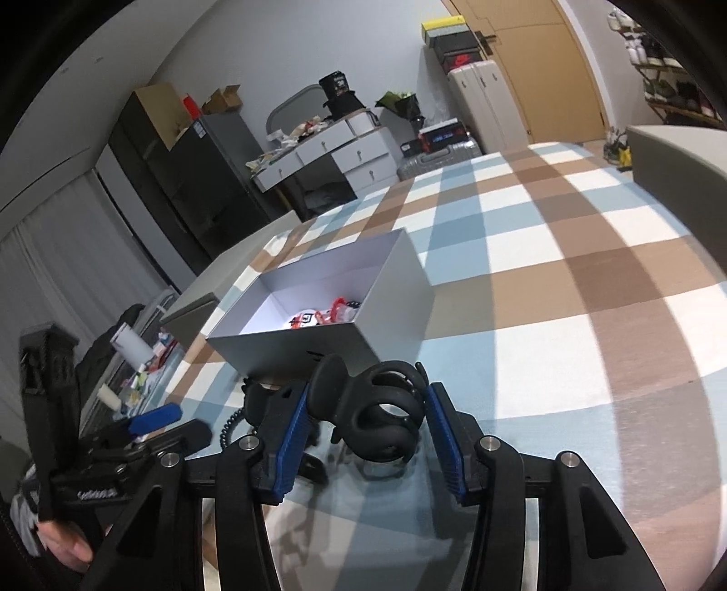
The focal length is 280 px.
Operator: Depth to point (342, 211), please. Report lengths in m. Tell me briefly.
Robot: Around 0.615 meters.
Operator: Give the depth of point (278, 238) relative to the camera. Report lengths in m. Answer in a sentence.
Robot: It's about 0.642 meters away.
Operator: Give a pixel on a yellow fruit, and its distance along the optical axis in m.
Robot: I can't answer that: there isn't a yellow fruit in the photo.
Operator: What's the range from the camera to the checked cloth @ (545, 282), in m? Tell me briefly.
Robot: Depth: 0.175 meters.
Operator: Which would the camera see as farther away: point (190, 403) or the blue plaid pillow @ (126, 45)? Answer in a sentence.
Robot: No blue plaid pillow in view, so I can't say.
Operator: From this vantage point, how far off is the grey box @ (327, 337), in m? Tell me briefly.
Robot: About 0.148 meters from the camera.
